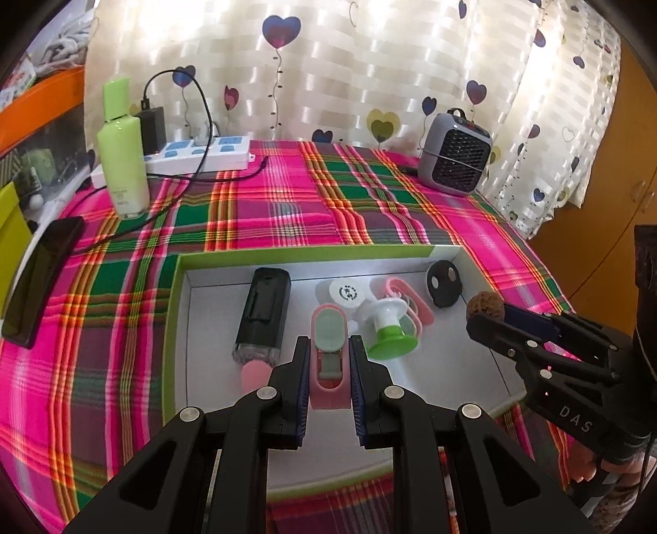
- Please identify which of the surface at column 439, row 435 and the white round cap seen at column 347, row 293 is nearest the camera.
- The surface at column 439, row 435
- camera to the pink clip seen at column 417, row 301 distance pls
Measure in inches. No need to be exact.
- 7 in
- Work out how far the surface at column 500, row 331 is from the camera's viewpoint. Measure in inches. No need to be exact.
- 5 in
